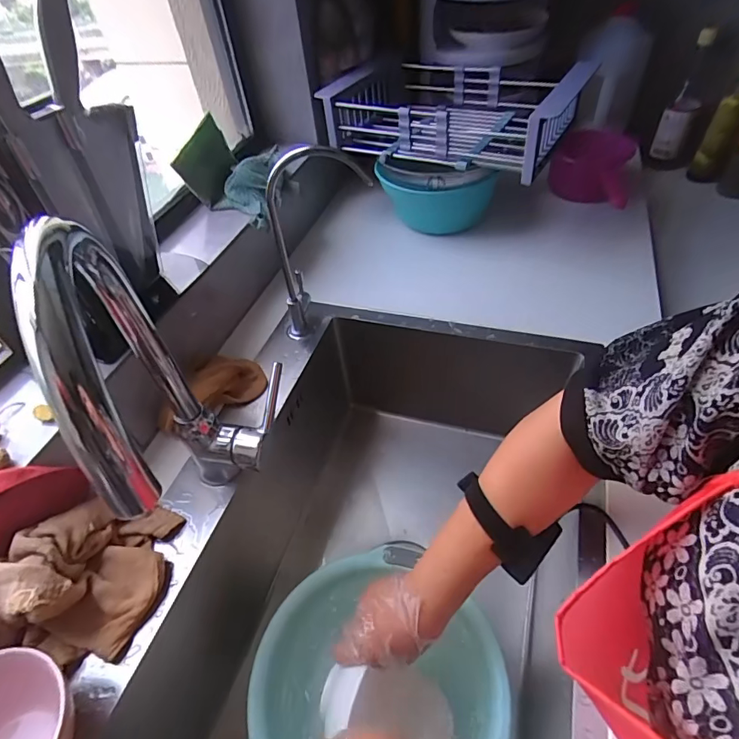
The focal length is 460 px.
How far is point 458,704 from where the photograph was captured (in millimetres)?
481

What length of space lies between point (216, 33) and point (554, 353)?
2.405 ft

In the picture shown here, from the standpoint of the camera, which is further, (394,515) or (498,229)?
(498,229)

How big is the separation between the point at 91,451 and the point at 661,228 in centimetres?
112.0

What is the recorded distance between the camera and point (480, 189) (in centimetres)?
72.8

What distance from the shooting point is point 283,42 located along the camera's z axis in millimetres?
800

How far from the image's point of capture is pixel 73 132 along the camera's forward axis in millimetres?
435

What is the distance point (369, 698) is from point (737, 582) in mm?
403

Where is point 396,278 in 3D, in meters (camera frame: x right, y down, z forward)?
(0.050, -0.166, 0.840)

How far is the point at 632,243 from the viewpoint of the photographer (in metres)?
0.791

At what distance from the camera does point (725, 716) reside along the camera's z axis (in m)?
0.211

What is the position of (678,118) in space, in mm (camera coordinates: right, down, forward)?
(607, -493, 902)

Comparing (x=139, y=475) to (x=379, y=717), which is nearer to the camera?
(x=139, y=475)

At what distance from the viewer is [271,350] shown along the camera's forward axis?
66.3cm

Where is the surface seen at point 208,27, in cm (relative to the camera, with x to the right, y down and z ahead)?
(-25.9, -55.2, 74.1)

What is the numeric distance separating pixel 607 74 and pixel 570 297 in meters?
0.396

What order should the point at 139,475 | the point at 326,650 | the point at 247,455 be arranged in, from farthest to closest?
the point at 326,650 > the point at 247,455 > the point at 139,475

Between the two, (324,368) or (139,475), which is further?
(324,368)

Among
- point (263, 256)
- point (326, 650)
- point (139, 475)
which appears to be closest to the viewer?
point (139, 475)

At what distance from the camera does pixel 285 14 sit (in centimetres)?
73.3

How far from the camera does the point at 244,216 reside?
698 millimetres

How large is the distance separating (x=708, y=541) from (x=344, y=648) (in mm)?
336

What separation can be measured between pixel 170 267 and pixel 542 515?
54.2 cm
